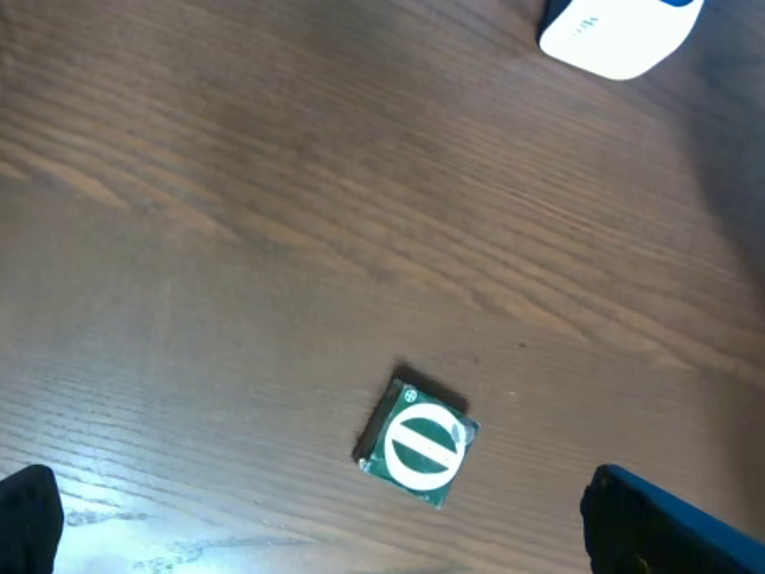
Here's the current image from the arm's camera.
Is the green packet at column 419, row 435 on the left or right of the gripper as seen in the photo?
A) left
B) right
B

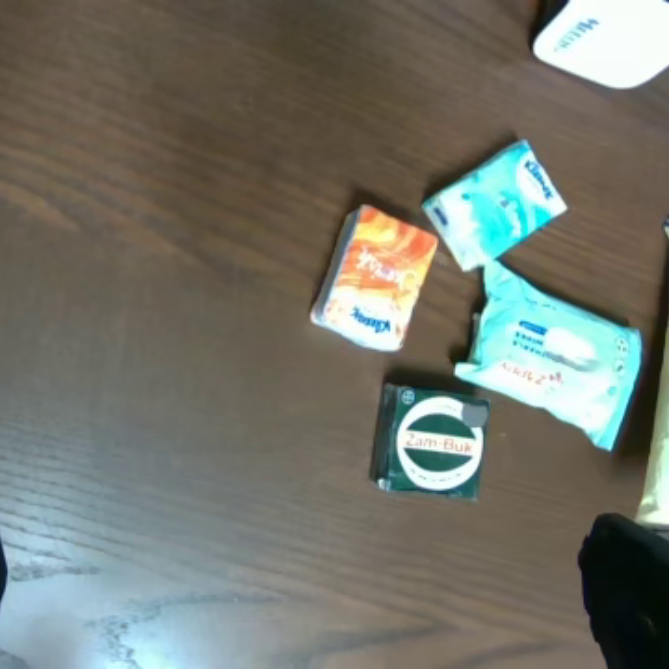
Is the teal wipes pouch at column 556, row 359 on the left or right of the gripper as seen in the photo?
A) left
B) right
B

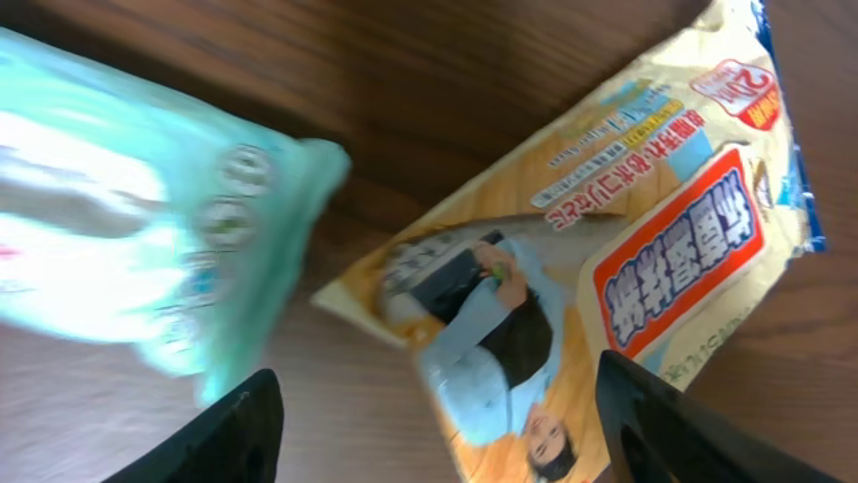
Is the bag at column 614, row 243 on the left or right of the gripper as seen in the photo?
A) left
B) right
B

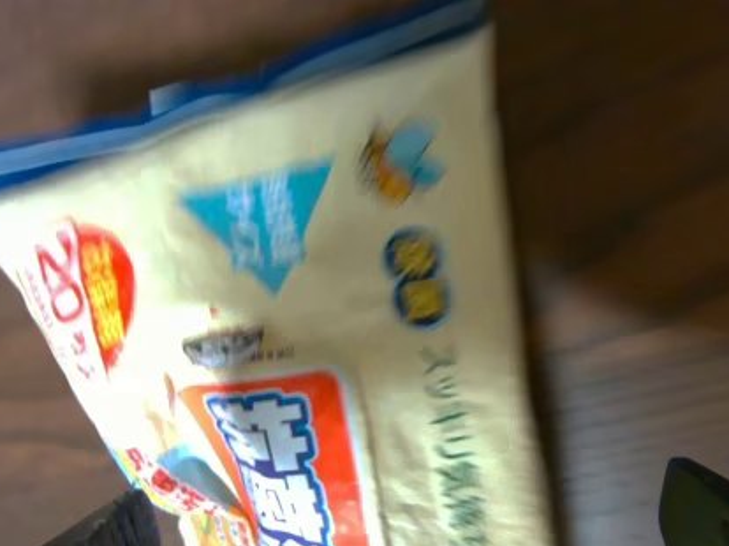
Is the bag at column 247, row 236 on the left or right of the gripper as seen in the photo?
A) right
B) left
B

